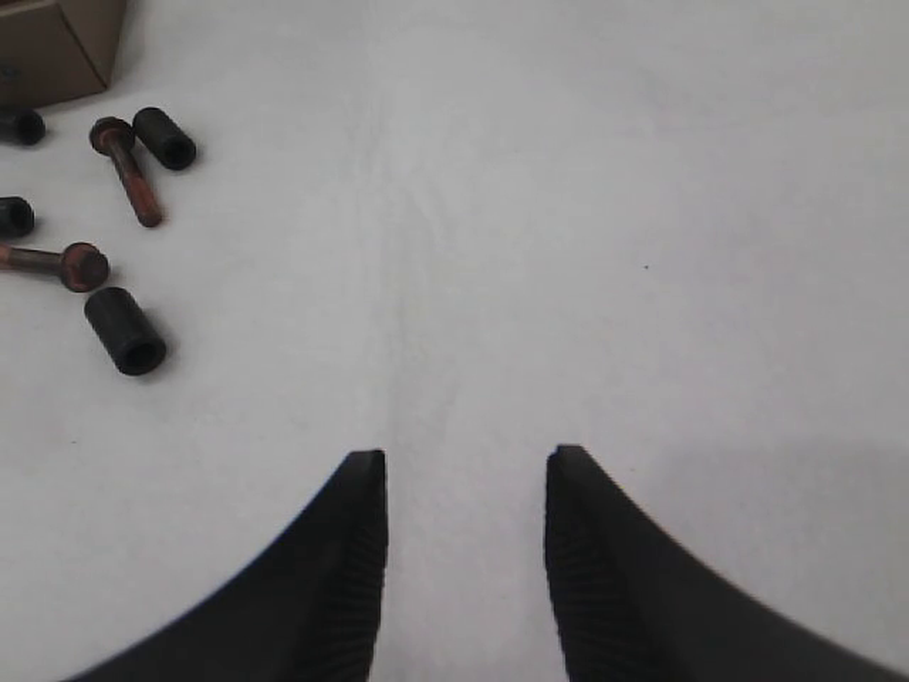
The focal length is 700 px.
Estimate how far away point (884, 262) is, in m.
0.249
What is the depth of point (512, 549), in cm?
20.1
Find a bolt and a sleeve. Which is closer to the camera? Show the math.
Bolt: pixel (125, 171), depth: about 32.4 cm
Sleeve: pixel (125, 331), depth: about 25.1 cm
Comparison: 25.1 < 32.4
Closer: sleeve
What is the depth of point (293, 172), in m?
0.328
